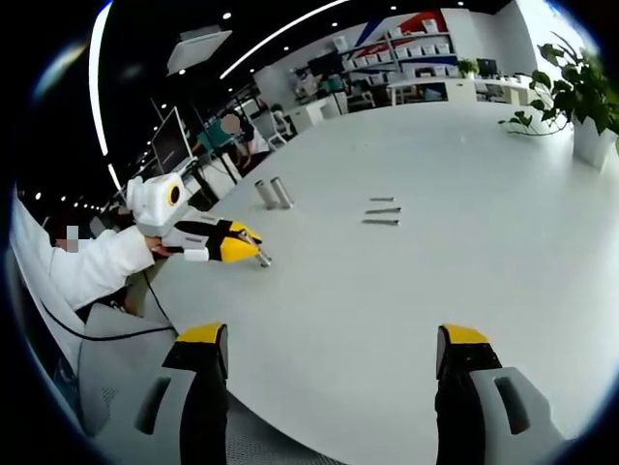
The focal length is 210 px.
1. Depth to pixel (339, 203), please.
About 34.3 centimetres.
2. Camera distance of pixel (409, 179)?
About 32.2 centimetres.
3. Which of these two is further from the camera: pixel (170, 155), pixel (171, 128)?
Pixel (170, 155).
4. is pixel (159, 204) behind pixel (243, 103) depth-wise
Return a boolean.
False
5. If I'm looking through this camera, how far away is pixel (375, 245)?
About 24.6 centimetres.
